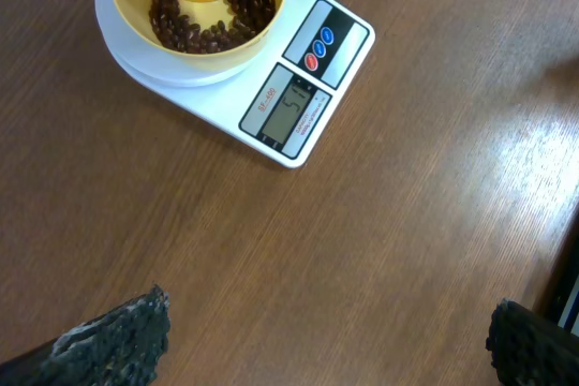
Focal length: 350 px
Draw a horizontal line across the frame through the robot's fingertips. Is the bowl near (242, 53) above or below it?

The bowl near (242, 53) appears above the robot's fingertips in the frame.

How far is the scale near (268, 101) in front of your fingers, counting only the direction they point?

Approx. 9.1 inches.

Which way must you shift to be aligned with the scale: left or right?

left

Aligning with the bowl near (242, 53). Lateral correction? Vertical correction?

That's 2.7 inches to the left and 2.1 inches up.

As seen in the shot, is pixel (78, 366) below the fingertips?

Yes.

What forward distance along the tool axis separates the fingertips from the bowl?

Looks like 8.3 inches.

